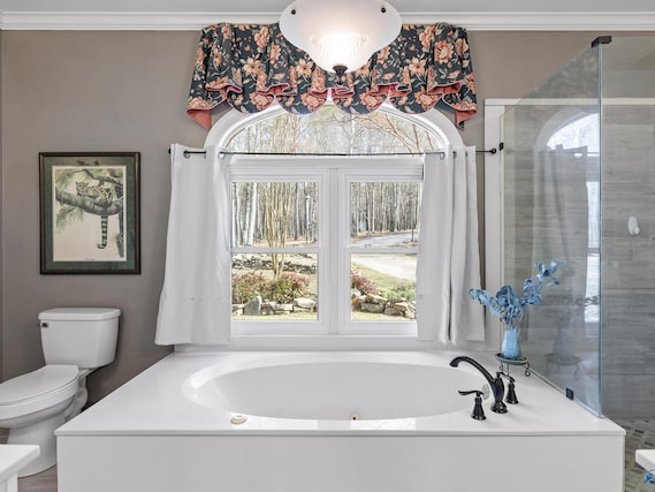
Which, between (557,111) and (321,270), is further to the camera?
(321,270)

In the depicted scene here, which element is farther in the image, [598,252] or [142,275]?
[142,275]

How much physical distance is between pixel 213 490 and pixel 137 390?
69 cm

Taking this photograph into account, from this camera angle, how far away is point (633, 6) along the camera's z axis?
8.07ft

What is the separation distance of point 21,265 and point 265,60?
6.48 ft

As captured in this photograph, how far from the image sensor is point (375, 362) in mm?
2457

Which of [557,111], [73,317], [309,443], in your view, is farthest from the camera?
[73,317]

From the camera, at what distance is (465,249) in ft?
8.31

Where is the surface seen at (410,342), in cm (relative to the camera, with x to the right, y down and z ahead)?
(52, 61, 268)

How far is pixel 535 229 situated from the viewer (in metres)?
2.27

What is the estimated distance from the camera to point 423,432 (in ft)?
5.33

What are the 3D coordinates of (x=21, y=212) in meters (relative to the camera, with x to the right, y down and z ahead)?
(-1.90, -0.21, 2.73)

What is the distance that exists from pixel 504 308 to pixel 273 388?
4.37ft

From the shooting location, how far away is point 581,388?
6.14 feet

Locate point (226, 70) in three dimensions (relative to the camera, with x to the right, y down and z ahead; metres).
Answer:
(-0.60, -1.03, 2.55)

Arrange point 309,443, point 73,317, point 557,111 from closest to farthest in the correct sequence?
point 309,443
point 557,111
point 73,317

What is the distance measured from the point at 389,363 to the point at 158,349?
1.43 metres

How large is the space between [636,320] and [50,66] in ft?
12.3

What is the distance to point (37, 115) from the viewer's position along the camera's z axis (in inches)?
107

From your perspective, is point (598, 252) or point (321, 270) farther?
point (321, 270)

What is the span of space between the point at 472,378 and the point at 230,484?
133cm

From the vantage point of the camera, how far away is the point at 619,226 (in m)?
2.16

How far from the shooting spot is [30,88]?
271cm
